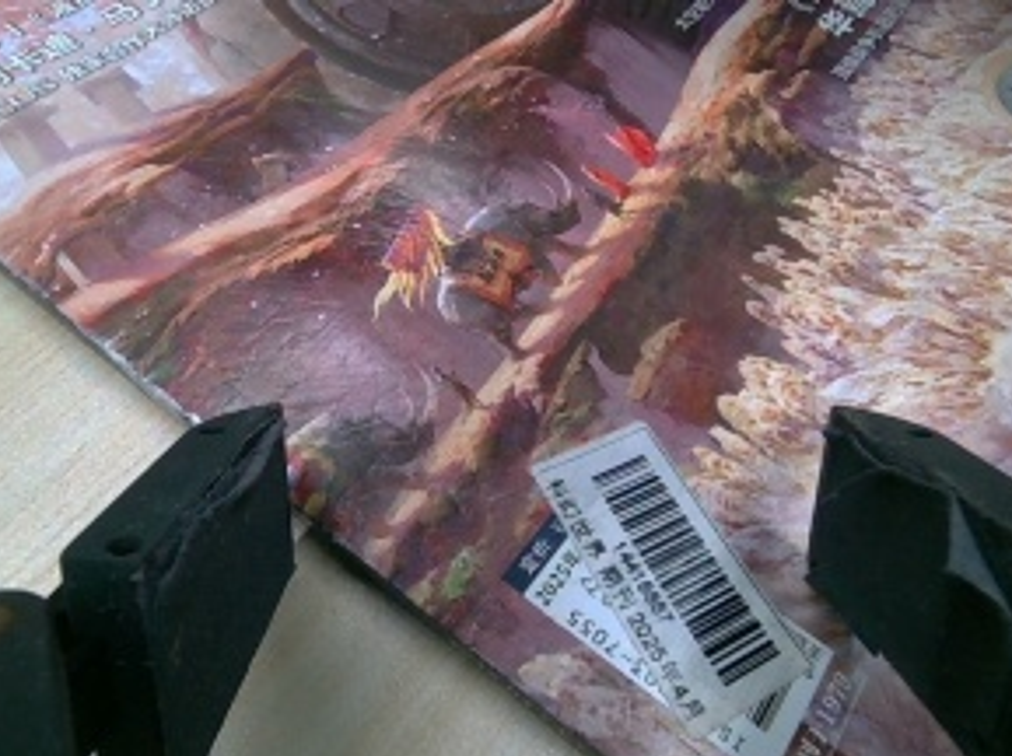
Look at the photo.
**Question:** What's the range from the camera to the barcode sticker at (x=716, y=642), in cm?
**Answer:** Roughly 9.8 cm.

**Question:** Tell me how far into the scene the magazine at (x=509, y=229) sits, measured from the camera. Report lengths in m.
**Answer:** Roughly 0.129 m.

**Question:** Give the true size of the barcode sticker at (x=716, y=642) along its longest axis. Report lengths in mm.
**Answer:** Roughly 40 mm.

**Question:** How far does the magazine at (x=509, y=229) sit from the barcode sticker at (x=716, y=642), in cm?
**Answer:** Roughly 7.3 cm.

